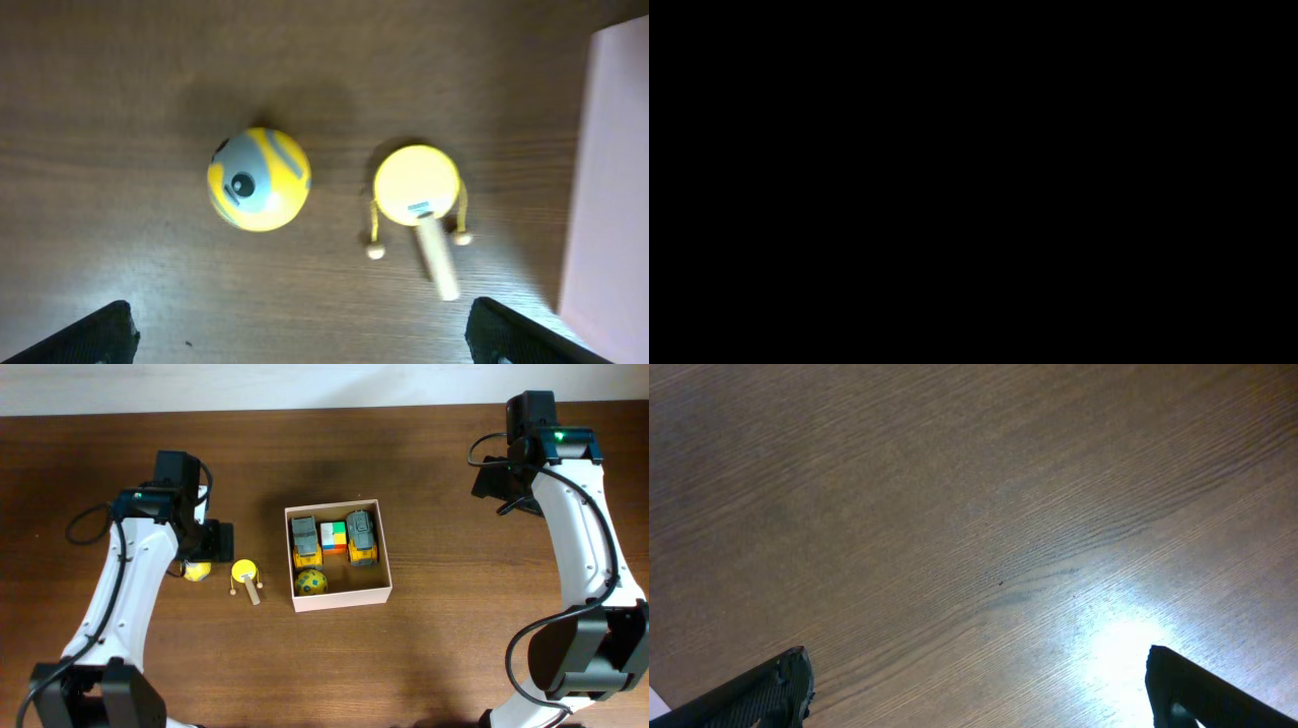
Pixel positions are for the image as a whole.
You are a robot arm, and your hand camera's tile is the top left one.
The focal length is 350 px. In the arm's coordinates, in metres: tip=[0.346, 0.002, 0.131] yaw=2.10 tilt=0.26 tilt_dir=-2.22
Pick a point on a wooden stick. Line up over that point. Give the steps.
Wooden stick: pixel (438, 262)
Spot straight below the gripper: (325, 199)
Gap right in the picture ≈ 0.073 m
Gap up in the picture ≈ -0.037 m
Picture right, in the arm's axes = (cos(yaw), sin(yaw)) = (cos(2.10), sin(2.10)) = (-0.505, 0.863)
Picture up, in the arm's axes = (-sin(yaw), cos(yaw)) = (-0.863, -0.505)
Move = gap right × picture right + gap up × picture up = 0.073 × (-0.505, 0.863) + (-0.037) × (-0.863, -0.505) = (-0.005, 0.082) m
Target = tip + move = (0.346, 0.002) + (-0.005, 0.082) = (0.341, 0.084) m
Distance to move = √((-0.005)² + 0.082²) = 0.082 m
Lined up to begin with (within 0.02 m)? 0.082 ≥ 0.02, so no
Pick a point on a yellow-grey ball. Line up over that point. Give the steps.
Yellow-grey ball: pixel (259, 179)
Spot straight below the gripper: (325, 199)
Gap right in the picture ≈ -0.031 m
Gap up in the picture ≈ 0.023 m
Picture right, in the arm's axes = (cos(yaw), sin(yaw)) = (cos(2.10), sin(2.10)) = (-0.505, 0.863)
Picture up, in the arm's axes = (-sin(yaw), cos(yaw)) = (-0.863, -0.505)
Move = gap right × picture right + gap up × picture up = -0.031 × (-0.505, 0.863) + 0.023 × (-0.863, -0.505) = (-0.004, -0.038) m
Target = tip + move = (0.346, 0.002) + (-0.004, -0.038) = (0.342, -0.036) m
Distance to move = √((-0.004)² + (-0.038)²) = 0.038 m
Lined up to begin with (within 0.02 m)? 0.038 ≥ 0.02, so no
